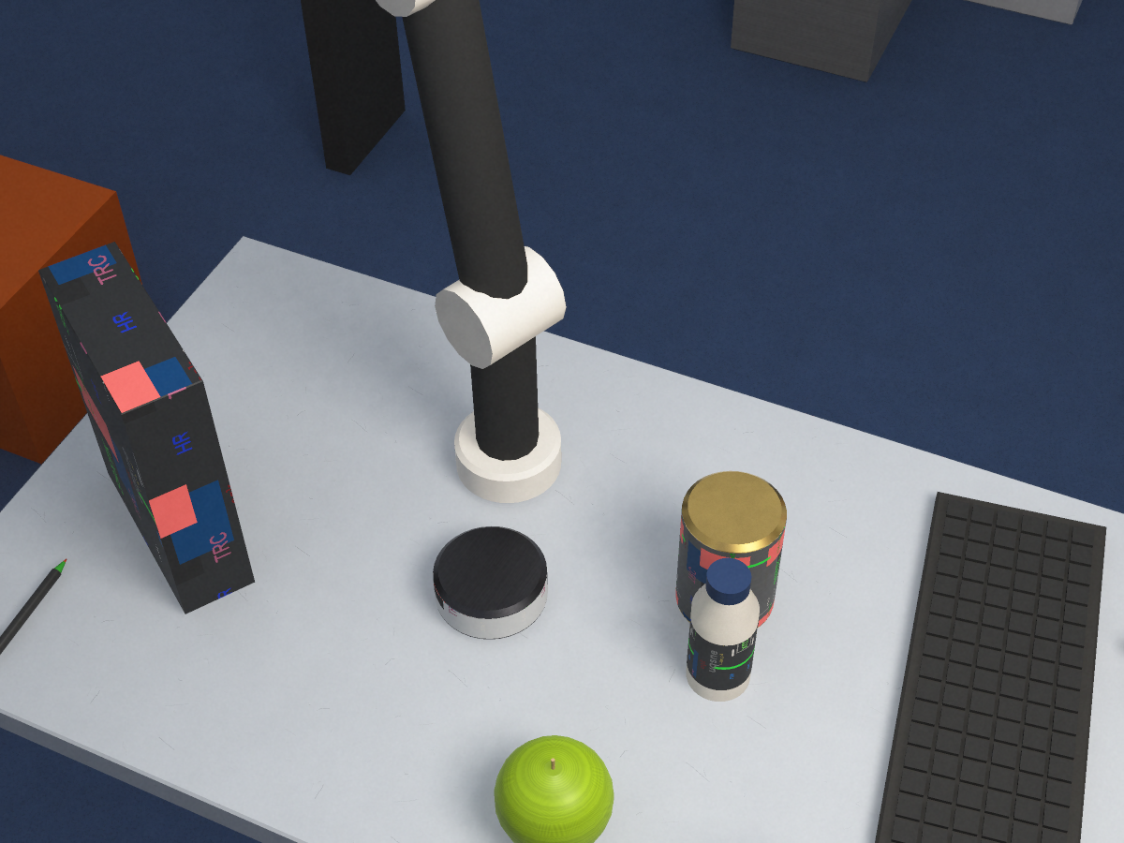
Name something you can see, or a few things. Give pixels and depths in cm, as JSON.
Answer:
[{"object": "keyboard", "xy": [997, 680], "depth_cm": 113.5}, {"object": "box", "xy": [150, 423], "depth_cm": 105.4}]

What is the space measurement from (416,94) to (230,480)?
4.998 ft

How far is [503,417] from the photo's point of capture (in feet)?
3.99

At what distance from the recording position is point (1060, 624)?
117.0 centimetres

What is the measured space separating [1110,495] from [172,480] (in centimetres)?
140.1

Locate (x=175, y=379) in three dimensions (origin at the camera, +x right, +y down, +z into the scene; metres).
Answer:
(-0.255, -0.028, 1.054)

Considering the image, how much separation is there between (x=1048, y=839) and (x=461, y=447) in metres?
0.52

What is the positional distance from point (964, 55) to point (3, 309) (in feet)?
5.45

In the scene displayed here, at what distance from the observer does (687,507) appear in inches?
44.30

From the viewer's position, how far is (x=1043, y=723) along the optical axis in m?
1.11

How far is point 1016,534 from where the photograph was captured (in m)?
1.23

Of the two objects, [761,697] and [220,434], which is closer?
[761,697]

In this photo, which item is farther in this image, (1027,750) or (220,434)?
(220,434)

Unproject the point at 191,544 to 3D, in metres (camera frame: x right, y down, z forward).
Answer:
(-0.268, 0.089, 1.153)

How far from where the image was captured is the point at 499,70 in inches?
107.55

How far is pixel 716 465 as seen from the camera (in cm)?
129.5

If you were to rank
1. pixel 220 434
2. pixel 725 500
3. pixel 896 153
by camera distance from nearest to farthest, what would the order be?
pixel 725 500 < pixel 220 434 < pixel 896 153

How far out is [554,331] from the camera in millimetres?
2308
